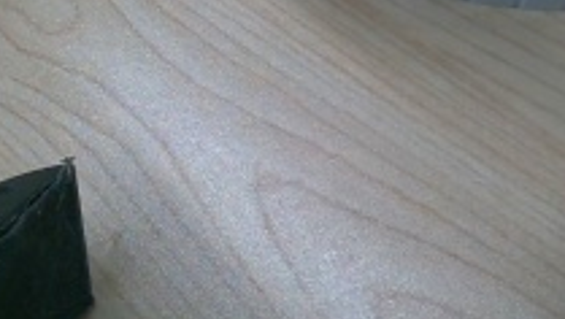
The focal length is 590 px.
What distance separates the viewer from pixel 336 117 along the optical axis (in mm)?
110

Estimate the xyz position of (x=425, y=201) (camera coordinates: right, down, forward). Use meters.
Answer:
(0.025, 0.007, 0.101)

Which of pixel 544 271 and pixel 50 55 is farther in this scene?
pixel 50 55

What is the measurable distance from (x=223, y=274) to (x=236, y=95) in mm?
35

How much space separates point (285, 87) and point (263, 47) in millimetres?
11

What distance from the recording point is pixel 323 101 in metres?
0.111

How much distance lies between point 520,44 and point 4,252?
9.7cm

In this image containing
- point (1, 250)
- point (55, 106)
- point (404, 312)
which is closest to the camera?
point (1, 250)

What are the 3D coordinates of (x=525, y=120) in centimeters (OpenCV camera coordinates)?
(4.6, -0.7, 10.7)

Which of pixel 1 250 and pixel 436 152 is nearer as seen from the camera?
pixel 1 250

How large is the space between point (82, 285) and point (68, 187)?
0.021 metres

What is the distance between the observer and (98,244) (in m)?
0.102

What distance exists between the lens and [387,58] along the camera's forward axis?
115 mm

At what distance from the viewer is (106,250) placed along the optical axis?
10.1 cm

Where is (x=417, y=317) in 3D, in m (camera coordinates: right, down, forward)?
(0.022, 0.025, 0.093)

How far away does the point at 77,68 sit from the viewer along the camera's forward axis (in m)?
0.118

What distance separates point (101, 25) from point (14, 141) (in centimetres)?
2.9

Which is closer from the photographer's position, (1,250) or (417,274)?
(1,250)

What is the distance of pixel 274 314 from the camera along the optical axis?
95 mm

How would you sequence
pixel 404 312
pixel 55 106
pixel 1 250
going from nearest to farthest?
pixel 1 250, pixel 404 312, pixel 55 106

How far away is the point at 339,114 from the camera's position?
0.110 meters

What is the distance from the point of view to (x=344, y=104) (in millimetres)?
111
